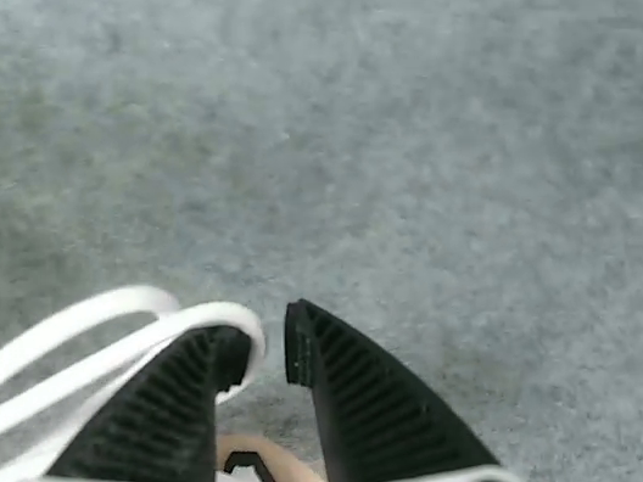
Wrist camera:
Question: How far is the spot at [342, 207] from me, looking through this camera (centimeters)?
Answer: 25.0 centimeters

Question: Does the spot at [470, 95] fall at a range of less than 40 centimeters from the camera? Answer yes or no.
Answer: Yes

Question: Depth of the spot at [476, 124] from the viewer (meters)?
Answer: 0.245 meters

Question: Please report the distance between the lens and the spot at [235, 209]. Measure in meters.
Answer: 0.249 meters

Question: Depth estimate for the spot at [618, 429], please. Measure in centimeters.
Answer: 27.9 centimeters

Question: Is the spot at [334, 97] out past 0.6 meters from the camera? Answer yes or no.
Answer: No

